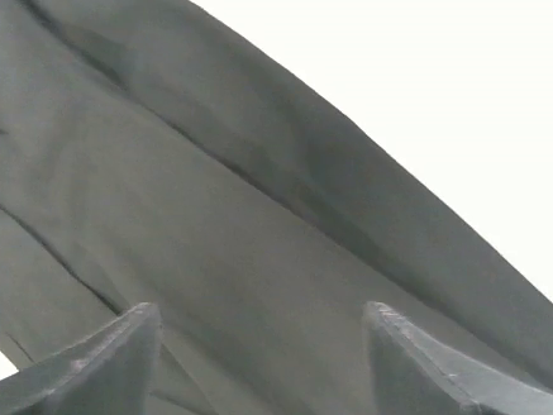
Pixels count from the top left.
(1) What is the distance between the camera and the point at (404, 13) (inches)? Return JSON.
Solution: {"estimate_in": 9.9}
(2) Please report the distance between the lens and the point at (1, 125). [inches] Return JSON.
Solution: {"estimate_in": 12.1}
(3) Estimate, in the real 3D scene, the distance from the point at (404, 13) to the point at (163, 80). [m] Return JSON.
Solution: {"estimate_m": 0.131}
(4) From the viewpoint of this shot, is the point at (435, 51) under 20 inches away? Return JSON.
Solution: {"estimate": true}
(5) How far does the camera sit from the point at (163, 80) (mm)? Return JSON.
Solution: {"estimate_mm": 282}
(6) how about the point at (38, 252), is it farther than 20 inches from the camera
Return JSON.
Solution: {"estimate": false}
